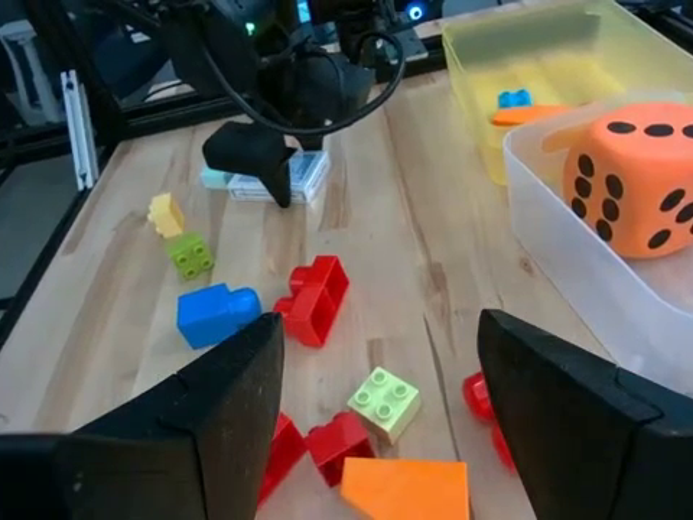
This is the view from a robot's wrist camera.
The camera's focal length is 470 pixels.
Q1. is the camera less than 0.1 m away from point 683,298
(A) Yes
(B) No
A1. B

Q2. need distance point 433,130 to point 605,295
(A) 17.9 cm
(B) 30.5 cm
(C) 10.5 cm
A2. B

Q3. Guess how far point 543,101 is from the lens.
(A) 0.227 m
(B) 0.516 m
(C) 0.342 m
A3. B

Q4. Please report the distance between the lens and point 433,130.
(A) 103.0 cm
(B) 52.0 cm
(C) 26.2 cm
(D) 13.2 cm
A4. B

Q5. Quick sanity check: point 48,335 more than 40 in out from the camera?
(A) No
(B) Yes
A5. A

